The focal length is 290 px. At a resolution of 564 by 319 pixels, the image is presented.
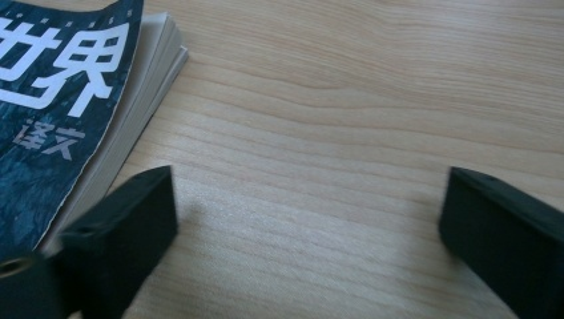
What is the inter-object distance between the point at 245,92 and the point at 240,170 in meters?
0.037

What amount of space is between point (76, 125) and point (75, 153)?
0.46 inches

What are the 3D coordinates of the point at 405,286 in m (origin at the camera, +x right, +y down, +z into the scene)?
(0.039, 0.040, 0.091)

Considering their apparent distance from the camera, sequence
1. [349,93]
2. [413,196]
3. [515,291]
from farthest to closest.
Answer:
[349,93] → [413,196] → [515,291]

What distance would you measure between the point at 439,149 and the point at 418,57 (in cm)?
4.8

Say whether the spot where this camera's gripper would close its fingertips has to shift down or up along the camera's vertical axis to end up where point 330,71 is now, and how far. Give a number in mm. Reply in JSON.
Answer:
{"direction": "up", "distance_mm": 46}

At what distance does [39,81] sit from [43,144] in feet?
0.106

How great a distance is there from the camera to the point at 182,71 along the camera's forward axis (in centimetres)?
13.1

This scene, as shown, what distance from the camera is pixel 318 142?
0.114 metres

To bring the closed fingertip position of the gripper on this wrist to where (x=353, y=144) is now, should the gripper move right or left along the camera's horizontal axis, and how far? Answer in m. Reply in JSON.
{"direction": "right", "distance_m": 0.019}

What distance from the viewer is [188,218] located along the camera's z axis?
10.1 cm

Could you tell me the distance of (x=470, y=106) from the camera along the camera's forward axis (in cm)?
12.1

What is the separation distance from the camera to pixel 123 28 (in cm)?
11.1

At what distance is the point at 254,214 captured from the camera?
0.101 metres

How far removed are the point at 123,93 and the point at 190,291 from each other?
0.247 ft

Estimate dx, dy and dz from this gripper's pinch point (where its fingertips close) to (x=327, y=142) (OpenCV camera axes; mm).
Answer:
(9, -13, 2)

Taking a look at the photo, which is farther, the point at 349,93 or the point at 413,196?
the point at 349,93

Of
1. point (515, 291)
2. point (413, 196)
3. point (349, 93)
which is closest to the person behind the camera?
point (515, 291)

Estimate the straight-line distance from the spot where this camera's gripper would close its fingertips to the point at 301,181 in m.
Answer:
0.006

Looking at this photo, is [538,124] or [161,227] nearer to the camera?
[161,227]

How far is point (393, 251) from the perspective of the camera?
0.313 feet

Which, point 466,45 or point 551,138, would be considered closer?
point 551,138

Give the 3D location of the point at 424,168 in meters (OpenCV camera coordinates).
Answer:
(0.054, 0.003, 0.109)

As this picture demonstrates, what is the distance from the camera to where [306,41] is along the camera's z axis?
138mm

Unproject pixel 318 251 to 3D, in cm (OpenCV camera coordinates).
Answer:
(1.2, 3.1, 9.6)

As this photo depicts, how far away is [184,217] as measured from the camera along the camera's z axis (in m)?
0.101

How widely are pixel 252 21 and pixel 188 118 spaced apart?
6.3 cm
